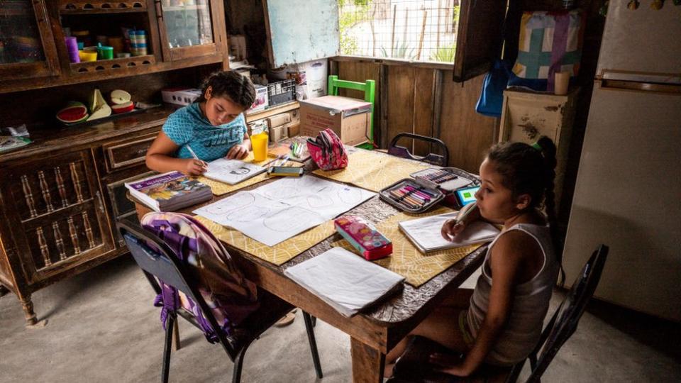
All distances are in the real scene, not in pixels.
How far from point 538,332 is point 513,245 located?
314 mm

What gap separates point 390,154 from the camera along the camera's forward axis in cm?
238

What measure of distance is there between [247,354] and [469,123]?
2460 millimetres

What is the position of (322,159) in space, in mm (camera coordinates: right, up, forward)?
(-81, 141, 2004)

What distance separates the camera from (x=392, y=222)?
61.7 inches

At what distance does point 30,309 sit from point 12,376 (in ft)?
1.39

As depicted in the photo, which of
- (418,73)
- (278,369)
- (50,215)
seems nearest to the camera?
(278,369)

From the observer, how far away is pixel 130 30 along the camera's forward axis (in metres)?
2.78

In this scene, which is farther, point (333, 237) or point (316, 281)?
point (333, 237)

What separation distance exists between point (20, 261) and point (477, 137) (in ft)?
10.3

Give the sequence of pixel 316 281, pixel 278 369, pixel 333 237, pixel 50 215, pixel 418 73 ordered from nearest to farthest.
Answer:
pixel 316 281 → pixel 333 237 → pixel 278 369 → pixel 50 215 → pixel 418 73

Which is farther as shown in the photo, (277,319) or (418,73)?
(418,73)

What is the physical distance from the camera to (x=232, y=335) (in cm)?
148

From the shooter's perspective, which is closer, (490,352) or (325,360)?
(490,352)

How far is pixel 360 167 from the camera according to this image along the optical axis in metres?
2.08

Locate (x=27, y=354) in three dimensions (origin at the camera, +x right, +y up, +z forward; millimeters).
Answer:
(-1513, -790, 2174)

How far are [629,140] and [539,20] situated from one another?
87 centimetres

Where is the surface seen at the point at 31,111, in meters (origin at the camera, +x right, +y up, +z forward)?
(-1.87, 0.48, 2.73)

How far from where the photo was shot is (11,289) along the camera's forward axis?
2422mm

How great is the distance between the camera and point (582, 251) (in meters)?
2.38

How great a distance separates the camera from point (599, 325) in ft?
7.43

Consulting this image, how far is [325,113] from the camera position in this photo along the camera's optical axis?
11.9 ft

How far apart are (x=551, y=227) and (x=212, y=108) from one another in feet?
5.24
